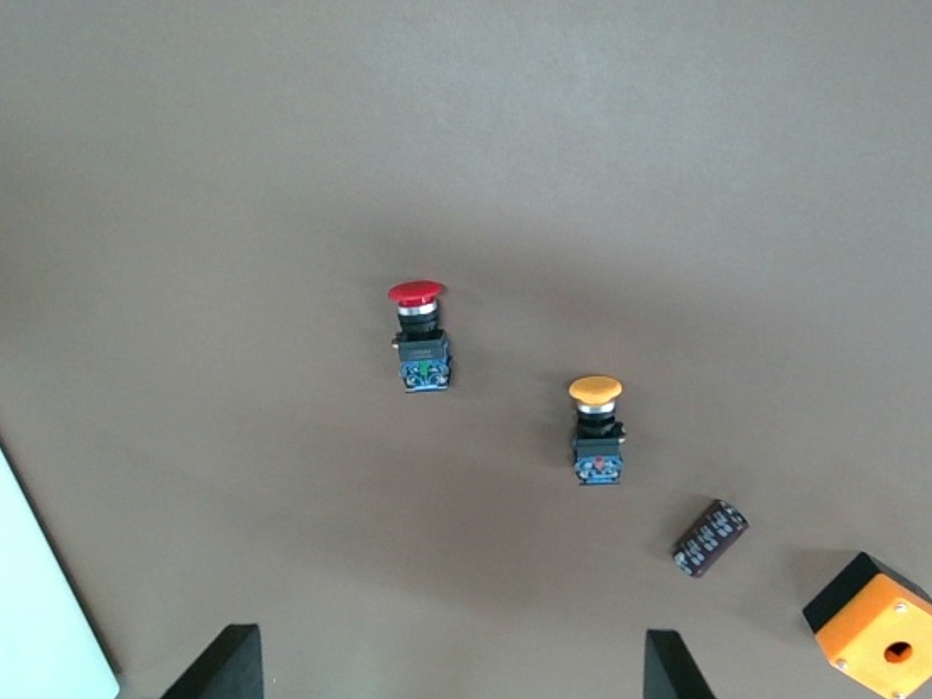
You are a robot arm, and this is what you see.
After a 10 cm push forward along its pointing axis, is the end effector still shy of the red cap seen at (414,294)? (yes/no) yes
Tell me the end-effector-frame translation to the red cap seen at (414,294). 5 cm to the left, 10 cm up, 31 cm forward
